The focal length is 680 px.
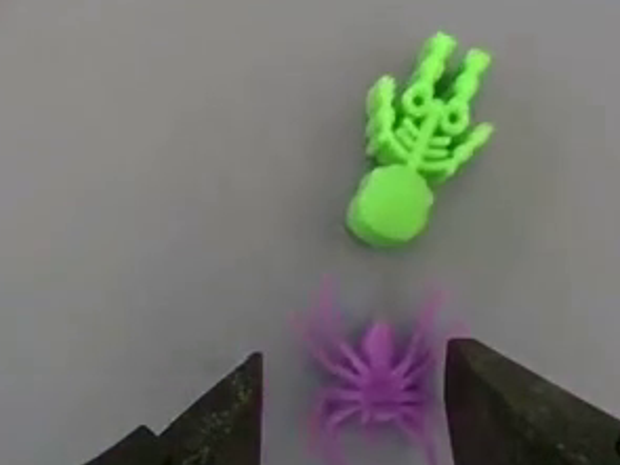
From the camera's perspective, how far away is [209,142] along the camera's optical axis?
0.365ft

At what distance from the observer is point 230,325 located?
0.108 metres

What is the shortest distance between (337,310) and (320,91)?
3.7cm

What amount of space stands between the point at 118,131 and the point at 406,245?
0.051 meters

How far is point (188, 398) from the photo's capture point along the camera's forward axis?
10.6 cm

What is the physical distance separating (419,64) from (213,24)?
3.5 centimetres

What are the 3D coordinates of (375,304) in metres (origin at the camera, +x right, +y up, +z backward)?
(0.011, -0.012, -0.113)

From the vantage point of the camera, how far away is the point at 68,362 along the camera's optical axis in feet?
0.340

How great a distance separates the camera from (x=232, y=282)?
109 mm

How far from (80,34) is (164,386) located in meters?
0.058

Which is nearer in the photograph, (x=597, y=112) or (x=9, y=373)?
(x=9, y=373)

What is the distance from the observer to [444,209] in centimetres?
11.6

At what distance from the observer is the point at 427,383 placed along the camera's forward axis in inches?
4.41

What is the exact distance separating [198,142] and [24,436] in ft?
0.176

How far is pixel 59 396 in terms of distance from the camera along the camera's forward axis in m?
0.103

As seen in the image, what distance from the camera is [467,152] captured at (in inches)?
4.20

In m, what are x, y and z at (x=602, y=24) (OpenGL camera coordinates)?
(0.052, 0.037, -0.125)

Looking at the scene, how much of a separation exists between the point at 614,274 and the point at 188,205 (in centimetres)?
7.4

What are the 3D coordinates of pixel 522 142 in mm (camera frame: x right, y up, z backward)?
(37, 16, -120)
